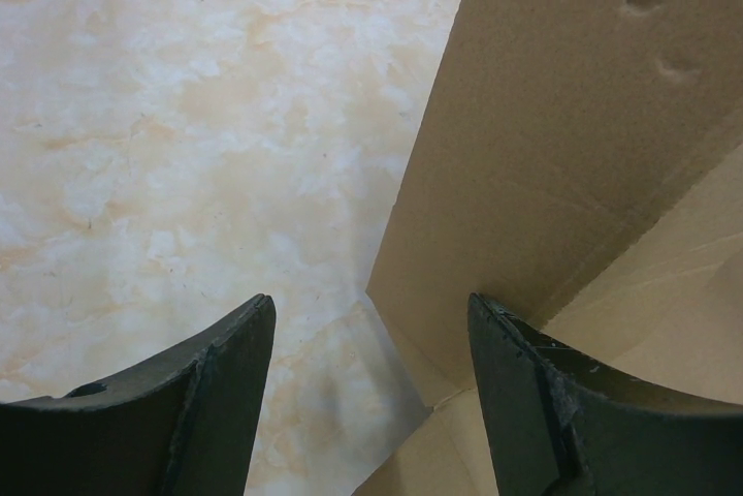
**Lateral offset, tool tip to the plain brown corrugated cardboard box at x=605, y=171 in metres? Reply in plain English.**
The side offset from the fingertips to the plain brown corrugated cardboard box at x=605, y=171 works out to 0.052 m to the right.

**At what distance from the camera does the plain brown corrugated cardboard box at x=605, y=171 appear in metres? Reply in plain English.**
The plain brown corrugated cardboard box at x=605, y=171 sits 0.099 m from the camera.

